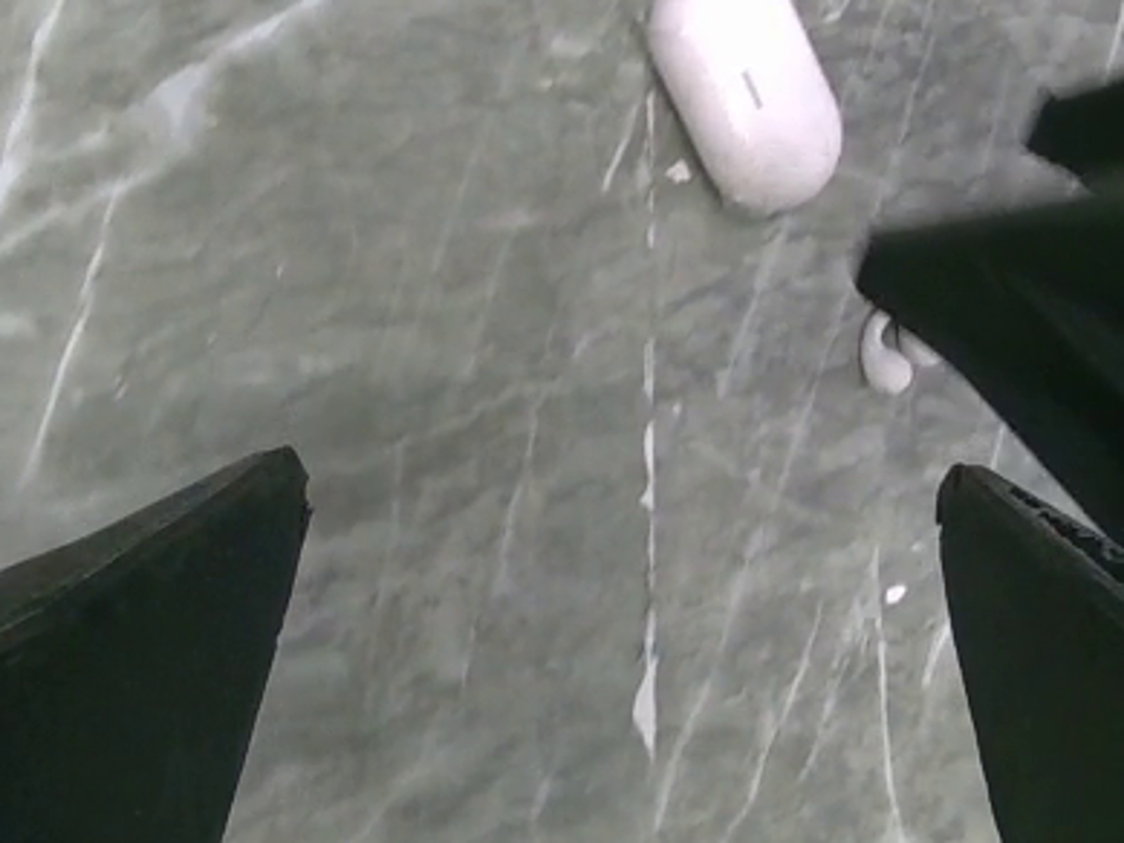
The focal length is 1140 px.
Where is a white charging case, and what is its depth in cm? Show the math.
Location: (729, 44)
Edges: (680, 112), (813, 50)
Apparent span = √((813 − 680)² + (112 − 50)²) = 147 px
True span ≈ 3.8 cm
Depth = focal length × true span ÷ apparent span = 1140 × 3.8 ÷ 147 = 29.5 cm
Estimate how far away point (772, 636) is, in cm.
31.6
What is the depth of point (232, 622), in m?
0.127
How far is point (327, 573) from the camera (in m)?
0.252
